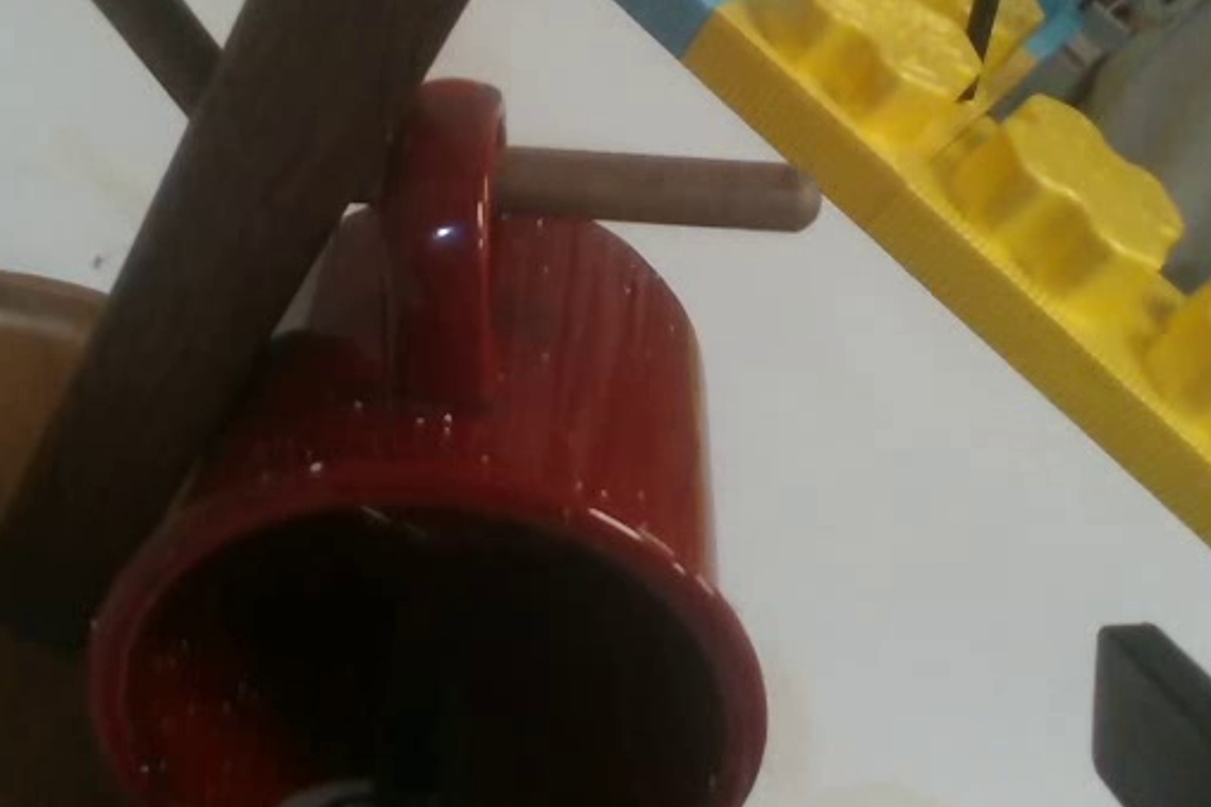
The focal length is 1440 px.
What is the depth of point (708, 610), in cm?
19.7
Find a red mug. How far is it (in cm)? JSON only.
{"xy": [354, 586], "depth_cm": 27.4}
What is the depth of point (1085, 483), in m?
0.52
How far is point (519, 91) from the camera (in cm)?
50.0
